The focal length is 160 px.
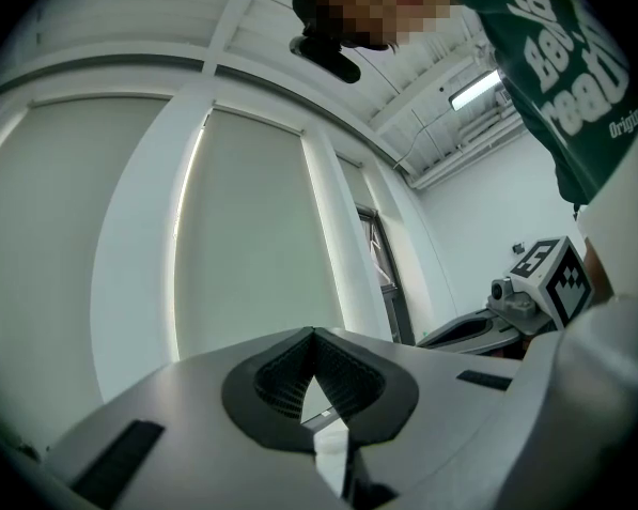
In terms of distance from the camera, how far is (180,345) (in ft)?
1.144

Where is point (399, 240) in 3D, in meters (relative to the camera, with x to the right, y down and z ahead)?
(0.743, -0.136, 1.414)

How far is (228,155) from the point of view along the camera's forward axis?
662 mm

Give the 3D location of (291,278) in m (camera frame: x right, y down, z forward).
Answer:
(-0.121, 0.104, 0.695)

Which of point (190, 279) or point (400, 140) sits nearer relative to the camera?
point (190, 279)

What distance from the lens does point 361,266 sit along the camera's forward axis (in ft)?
2.567

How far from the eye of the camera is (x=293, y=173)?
923 millimetres

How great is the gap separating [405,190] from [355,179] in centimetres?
89.0

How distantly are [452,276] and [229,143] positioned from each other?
2.969 metres

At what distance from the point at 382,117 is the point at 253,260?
1898 millimetres

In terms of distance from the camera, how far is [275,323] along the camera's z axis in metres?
0.583

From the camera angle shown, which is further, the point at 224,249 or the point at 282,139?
the point at 282,139

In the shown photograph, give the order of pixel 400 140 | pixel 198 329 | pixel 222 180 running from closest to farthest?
pixel 198 329 < pixel 222 180 < pixel 400 140

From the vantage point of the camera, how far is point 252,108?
86.0cm

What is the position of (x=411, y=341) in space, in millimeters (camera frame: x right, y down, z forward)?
(840, 781, 1257)

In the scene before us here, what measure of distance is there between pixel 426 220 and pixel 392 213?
1.099m

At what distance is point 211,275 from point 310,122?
1.360 meters

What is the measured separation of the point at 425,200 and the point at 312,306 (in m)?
2.713

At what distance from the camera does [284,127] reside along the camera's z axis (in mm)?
1036

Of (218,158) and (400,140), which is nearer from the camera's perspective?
(218,158)

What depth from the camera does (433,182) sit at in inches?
86.88

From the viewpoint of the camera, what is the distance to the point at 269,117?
0.966m

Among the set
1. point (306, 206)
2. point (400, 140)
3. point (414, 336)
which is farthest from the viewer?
point (400, 140)
